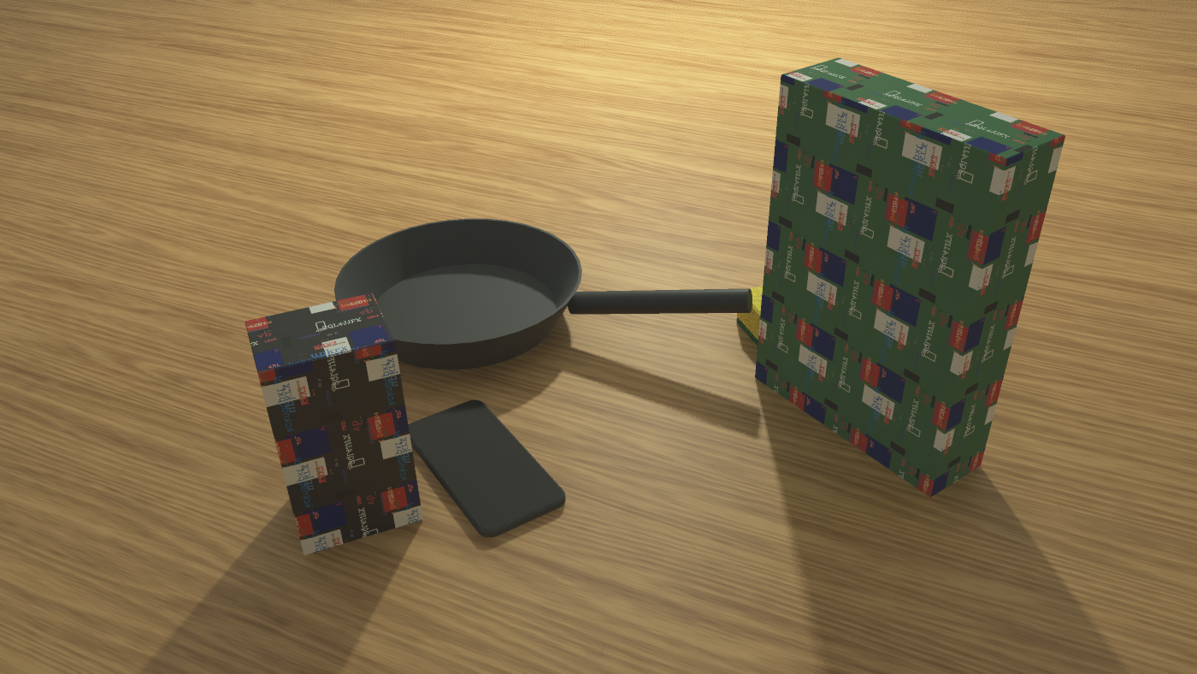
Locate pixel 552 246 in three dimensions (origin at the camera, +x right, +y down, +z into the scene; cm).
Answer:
(-4.7, -9.4, 104.4)

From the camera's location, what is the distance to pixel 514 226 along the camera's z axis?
107.2cm

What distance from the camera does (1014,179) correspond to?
636 millimetres

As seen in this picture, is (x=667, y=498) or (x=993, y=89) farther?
(x=993, y=89)

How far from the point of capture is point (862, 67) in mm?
762

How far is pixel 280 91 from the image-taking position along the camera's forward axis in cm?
154.6

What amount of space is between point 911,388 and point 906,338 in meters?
0.041

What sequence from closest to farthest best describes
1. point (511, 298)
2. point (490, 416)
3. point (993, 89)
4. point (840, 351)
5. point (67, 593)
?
point (67, 593) < point (840, 351) < point (490, 416) < point (511, 298) < point (993, 89)

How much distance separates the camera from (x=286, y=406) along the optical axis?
2.189 feet

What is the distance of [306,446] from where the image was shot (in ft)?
2.263

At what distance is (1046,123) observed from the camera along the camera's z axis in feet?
4.554

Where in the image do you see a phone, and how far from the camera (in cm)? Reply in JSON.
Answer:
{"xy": [485, 468], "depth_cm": 80.3}

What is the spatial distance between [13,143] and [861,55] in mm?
1276

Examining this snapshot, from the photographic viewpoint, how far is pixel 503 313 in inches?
39.40

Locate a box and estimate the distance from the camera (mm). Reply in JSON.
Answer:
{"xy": [338, 419], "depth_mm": 689}

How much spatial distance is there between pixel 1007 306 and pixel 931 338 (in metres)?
0.056

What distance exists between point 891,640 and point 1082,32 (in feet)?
4.664

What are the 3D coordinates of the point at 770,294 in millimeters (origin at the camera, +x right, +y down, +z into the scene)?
(146, -36, 851)

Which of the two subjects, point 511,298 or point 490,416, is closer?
point 490,416
